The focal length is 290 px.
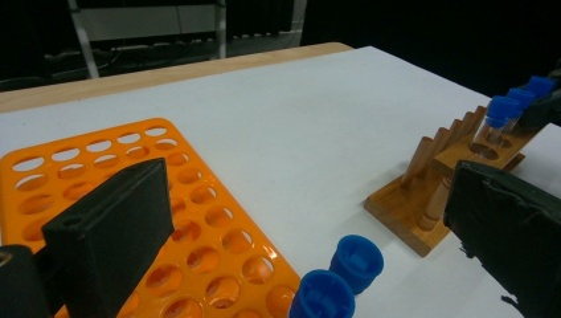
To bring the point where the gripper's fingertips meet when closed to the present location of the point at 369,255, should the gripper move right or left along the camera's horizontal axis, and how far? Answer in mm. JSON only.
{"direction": "right", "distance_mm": 21}

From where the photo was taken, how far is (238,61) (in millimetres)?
565

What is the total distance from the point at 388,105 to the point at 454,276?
289 mm

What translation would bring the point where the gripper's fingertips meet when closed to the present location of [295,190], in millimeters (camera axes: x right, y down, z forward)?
(5, 23, 171)

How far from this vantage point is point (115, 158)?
224 mm

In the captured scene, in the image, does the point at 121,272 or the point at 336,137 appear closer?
the point at 121,272

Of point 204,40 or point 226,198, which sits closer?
point 226,198

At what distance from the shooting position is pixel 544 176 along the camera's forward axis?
356 mm

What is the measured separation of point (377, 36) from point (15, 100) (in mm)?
1202

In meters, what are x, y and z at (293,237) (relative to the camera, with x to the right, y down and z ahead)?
(0.010, 0.066, 0.242)

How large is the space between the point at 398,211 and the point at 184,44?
7.665 ft

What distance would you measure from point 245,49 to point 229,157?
2.22m

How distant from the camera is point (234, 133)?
0.35 meters

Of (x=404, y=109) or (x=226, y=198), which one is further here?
(x=404, y=109)

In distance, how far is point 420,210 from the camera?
263 millimetres

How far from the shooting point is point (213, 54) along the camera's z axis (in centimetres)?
213.7

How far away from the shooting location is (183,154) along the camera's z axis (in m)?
0.23

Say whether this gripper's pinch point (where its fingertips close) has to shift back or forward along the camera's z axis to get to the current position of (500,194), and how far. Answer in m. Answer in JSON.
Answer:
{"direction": "back", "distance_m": 0.048}

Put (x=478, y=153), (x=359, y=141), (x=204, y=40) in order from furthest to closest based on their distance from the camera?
(x=204, y=40) > (x=359, y=141) > (x=478, y=153)

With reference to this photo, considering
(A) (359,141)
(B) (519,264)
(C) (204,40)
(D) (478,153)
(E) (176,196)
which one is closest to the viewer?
(B) (519,264)

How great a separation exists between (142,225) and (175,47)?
2.39 meters

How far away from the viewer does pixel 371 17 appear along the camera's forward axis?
1.20 meters

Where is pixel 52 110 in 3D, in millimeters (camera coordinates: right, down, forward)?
(-267, -57, 333)

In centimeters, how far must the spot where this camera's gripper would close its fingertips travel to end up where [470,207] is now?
5.6

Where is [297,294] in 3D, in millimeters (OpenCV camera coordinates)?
(5, 38, 80)

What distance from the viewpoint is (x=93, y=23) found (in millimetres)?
1432

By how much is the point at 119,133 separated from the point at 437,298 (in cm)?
28.6
